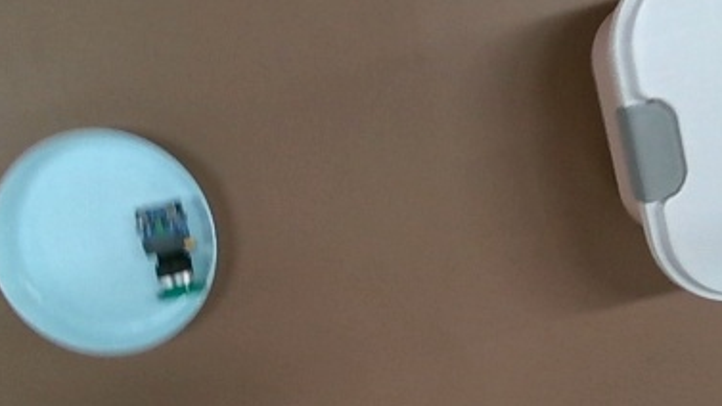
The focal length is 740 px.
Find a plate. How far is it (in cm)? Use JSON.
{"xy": [45, 259], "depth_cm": 61.8}
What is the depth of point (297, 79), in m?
0.606
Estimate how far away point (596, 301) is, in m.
0.650
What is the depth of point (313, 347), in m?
0.644
